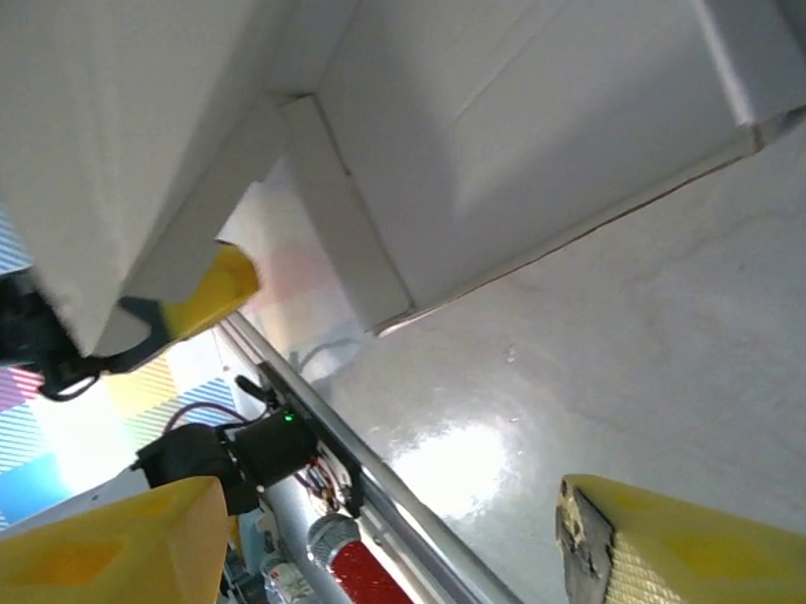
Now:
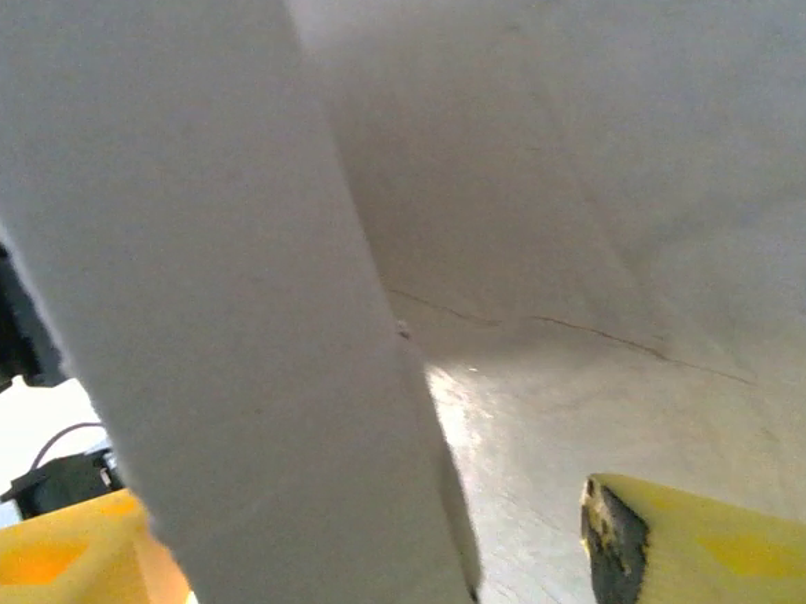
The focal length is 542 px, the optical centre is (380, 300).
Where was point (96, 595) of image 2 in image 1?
on the gripper
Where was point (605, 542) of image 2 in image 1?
on the gripper
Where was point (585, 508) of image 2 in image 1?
on the gripper
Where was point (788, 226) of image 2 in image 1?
out of view
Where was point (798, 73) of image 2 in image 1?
out of view
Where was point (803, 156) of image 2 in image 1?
out of view
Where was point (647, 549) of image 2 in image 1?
on the gripper
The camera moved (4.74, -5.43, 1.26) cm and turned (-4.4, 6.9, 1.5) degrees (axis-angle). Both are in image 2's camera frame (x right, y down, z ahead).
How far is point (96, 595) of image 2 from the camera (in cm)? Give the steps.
Match in image 1: it moves with the camera, so can't triangulate
Estimated depth ~ 6.3 cm
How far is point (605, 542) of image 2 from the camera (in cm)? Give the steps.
Match in image 1: it moves with the camera, so can't triangulate
Estimated depth ~ 8.5 cm
